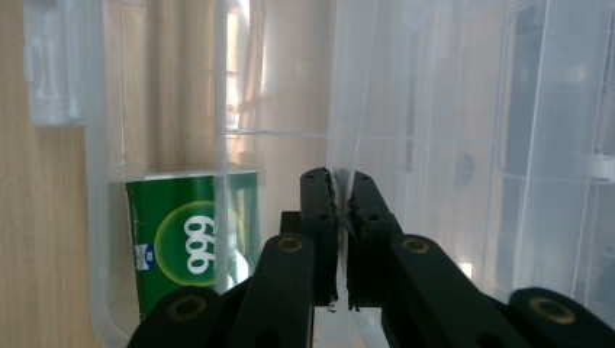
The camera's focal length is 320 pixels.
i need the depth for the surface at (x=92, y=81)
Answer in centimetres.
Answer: 14.7 cm
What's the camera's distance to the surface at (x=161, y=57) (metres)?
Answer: 0.244 m
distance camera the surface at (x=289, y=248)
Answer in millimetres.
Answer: 72 mm
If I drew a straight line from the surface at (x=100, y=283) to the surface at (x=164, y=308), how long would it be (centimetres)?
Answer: 22.1 cm
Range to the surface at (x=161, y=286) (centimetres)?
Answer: 18.4 cm
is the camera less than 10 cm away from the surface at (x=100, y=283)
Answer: no
